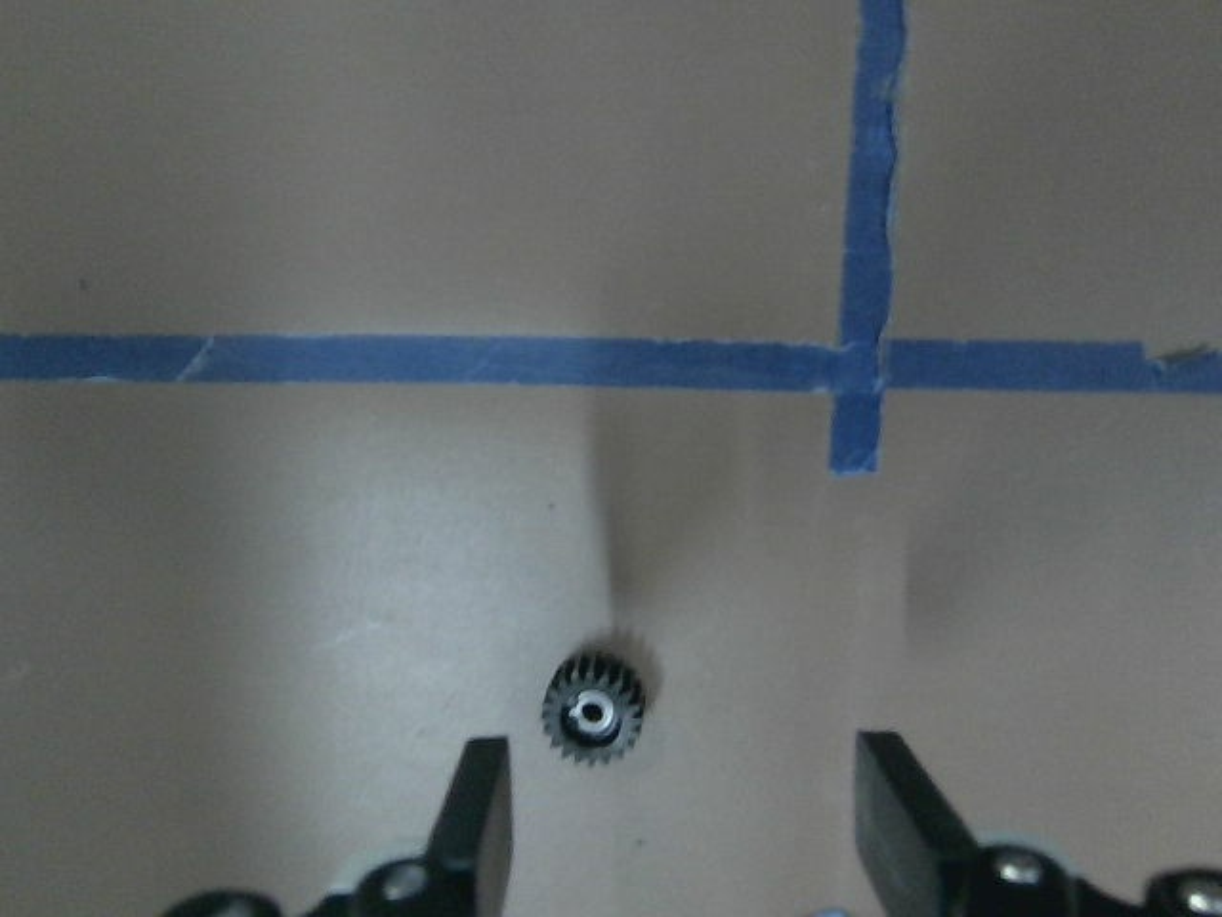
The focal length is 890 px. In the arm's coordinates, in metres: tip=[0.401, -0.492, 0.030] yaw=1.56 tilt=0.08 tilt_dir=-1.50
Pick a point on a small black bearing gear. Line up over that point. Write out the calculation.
Small black bearing gear: pixel (596, 696)
Going straight down, the gripper lands at: (682, 700)
Error right in the picture ≈ -0.019 m
Error up in the picture ≈ 0.003 m
Picture right, in the arm's axes = (cos(yaw), sin(yaw)) = (cos(1.56), sin(1.56)) = (0.011, 1.000)
Picture up, in the arm's axes = (-sin(yaw), cos(yaw)) = (-1.000, 0.011)
Move = error right × picture right + error up × picture up = -0.019 × (0.011, 1.000) + 0.003 × (-1.000, 0.011) = (-0.003, -0.019) m
New position = tip + move = (0.401, -0.492) + (-0.003, -0.019) = (0.398, -0.511) m
Length of the move = √((-0.003)² + (-0.019)²) = 0.019 m
Lined up before moving (within 0.02 m)? 0.019 < 0.02, so yes
